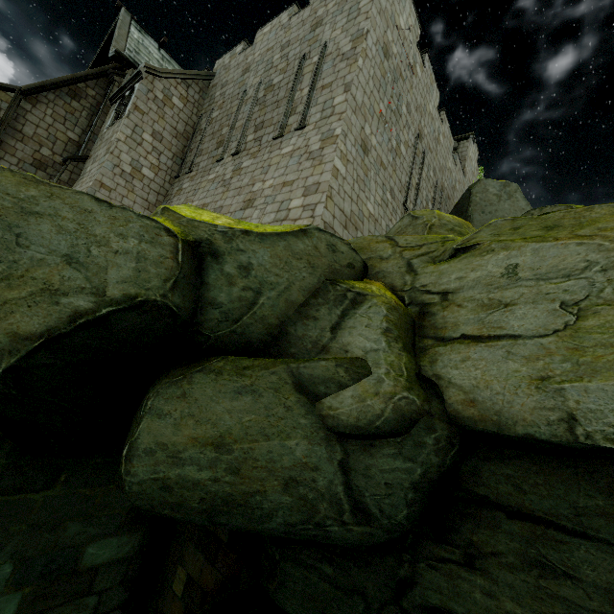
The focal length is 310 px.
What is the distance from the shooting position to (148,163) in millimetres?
13562

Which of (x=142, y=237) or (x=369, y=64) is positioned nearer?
(x=142, y=237)

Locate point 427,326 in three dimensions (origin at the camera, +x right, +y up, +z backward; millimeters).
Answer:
(1537, -251, -3920)

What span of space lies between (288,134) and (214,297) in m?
8.38

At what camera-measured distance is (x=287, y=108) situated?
10.6 metres

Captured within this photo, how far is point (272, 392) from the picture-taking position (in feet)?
11.4

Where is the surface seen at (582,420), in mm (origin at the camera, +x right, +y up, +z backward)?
(1972, -813, -2195)

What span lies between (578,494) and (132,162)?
1626 cm

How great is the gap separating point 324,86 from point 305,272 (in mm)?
8562

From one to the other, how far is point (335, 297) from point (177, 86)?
15.8 meters

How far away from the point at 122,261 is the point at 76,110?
17459mm

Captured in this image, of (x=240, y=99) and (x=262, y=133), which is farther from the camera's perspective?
(x=240, y=99)

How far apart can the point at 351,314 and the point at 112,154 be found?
13.5 meters

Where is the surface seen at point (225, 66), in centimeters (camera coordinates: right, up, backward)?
(-402, 1191, -1521)

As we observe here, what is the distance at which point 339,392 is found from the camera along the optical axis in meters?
3.46

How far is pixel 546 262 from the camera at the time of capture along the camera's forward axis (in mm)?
3137

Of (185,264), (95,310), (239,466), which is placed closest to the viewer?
(95,310)

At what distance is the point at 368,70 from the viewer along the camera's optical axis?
9.57m

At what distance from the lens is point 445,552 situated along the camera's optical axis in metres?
3.33

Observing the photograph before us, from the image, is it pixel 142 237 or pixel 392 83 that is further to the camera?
pixel 392 83

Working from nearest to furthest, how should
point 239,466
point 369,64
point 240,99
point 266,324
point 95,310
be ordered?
point 95,310, point 239,466, point 266,324, point 369,64, point 240,99

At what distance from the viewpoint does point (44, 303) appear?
271cm

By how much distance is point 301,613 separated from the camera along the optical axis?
365cm
